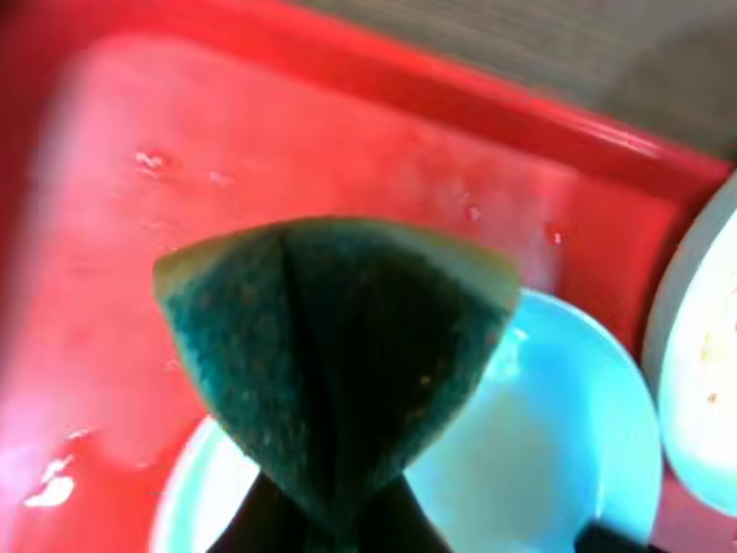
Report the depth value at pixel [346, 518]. 6.6 centimeters
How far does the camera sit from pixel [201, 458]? 17.3 centimeters
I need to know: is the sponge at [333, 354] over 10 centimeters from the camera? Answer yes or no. No
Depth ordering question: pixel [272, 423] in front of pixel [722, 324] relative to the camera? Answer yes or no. Yes
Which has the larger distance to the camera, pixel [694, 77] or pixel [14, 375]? Pixel [694, 77]
